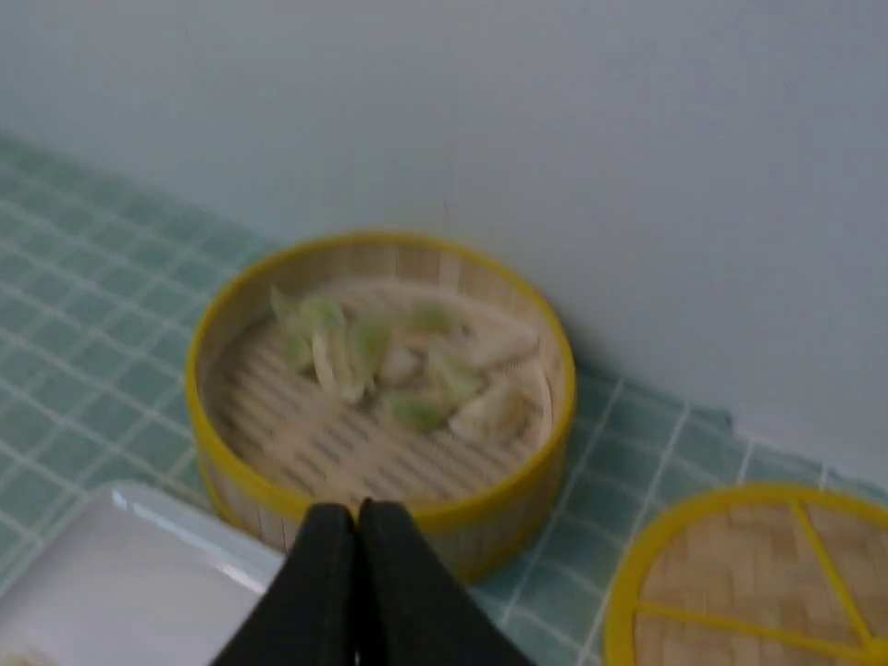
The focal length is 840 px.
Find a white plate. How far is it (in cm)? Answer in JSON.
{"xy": [135, 595], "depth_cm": 51.4}
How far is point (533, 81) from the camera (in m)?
0.53
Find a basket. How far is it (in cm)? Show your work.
Location: (295, 450)
Edges: (188, 366), (569, 429)
Size in the image = √((569 − 188)² + (429 − 366)²) = 386 px
Real size ≈ 25.0 cm
Distance = focal length × real size / size in the image = 840 × 25.0 / 386 = 54.4 cm
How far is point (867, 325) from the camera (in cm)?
51.3
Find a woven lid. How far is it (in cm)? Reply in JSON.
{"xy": [759, 585], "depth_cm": 48.1}
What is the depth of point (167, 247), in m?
0.77
